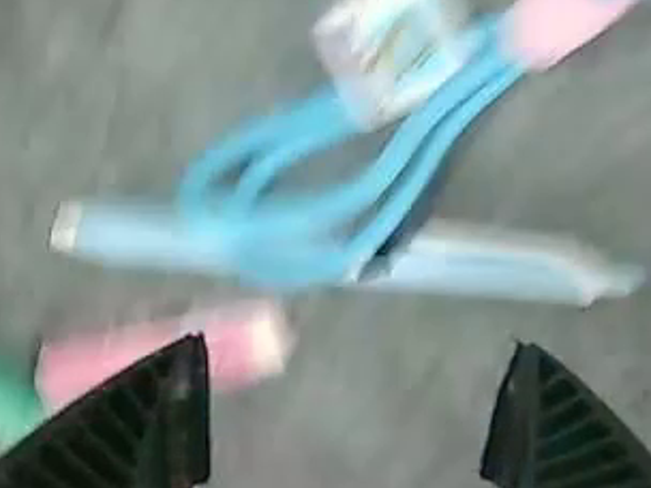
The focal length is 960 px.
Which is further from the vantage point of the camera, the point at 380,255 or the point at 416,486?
the point at 416,486

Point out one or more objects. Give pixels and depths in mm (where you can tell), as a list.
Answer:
- pink pen (108, 354)
- blue pen (532, 266): 242 mm

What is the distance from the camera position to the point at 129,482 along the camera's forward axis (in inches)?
4.03

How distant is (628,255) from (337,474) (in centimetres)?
9.7

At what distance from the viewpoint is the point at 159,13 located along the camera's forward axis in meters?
0.21

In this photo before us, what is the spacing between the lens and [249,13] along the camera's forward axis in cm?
21.7

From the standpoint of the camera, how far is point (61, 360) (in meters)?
0.24

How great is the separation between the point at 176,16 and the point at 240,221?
0.05 meters

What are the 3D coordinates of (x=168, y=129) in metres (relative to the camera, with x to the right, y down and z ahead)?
(-0.037, -0.027, 0.225)

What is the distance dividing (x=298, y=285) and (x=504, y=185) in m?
0.06

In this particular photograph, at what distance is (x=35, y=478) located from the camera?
3.95 inches

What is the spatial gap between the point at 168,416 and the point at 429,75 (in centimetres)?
13.4

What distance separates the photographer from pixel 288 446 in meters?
0.26

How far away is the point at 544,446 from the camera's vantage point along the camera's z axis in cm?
10.9

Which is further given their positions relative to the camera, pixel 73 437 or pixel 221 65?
pixel 221 65

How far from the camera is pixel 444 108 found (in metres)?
0.23

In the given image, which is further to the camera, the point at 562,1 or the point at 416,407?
the point at 416,407

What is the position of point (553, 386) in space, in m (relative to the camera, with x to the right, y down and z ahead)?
(0.028, 0.018, 0.121)
